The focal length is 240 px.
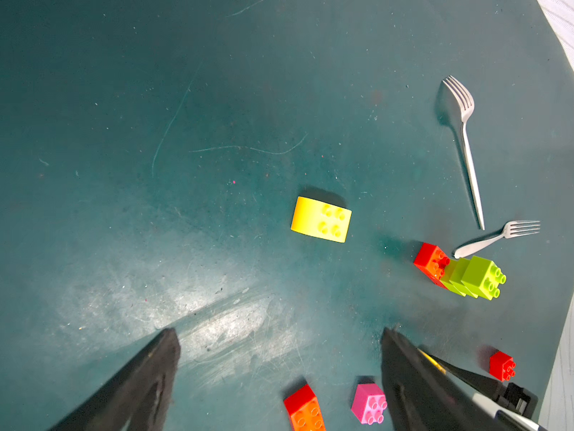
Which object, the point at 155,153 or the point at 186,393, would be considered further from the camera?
the point at 186,393

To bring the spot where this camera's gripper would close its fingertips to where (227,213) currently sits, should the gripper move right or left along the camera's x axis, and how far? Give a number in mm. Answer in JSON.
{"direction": "left", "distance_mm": 50}

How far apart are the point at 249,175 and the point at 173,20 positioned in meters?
0.12

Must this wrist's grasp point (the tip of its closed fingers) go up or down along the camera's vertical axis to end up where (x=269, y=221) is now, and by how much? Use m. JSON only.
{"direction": "up", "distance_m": 0.043}

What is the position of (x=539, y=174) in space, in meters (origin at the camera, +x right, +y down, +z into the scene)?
(0.460, -0.071, 0.449)

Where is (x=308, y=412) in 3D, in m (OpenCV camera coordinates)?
(0.022, 0.191, 0.257)

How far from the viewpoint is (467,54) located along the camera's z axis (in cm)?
32.3

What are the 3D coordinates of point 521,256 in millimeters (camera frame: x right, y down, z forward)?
(428, 69, 454)

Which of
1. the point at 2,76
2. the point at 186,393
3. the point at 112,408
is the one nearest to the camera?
the point at 112,408

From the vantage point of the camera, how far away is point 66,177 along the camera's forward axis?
16.0cm

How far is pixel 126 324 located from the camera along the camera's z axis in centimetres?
18.7

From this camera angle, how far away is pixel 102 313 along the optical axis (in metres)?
0.18

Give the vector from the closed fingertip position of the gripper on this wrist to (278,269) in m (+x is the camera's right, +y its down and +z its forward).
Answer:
(-0.007, 0.002, 0.142)

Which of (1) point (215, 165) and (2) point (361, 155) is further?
(2) point (361, 155)

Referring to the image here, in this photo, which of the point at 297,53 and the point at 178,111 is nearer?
the point at 178,111

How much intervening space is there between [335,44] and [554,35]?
18.47 inches

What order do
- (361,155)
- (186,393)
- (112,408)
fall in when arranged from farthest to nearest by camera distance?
(361,155) > (186,393) > (112,408)

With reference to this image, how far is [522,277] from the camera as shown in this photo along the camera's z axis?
0.47m

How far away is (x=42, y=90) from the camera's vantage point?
0.15m

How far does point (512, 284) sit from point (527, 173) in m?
0.19

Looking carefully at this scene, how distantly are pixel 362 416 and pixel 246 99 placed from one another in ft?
1.15

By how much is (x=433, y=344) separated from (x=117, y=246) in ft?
1.39

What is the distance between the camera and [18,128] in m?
0.15

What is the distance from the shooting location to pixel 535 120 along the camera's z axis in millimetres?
421

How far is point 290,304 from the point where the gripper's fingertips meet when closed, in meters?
0.16

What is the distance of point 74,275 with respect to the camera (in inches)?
6.65

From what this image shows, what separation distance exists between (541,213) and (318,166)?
50.7cm
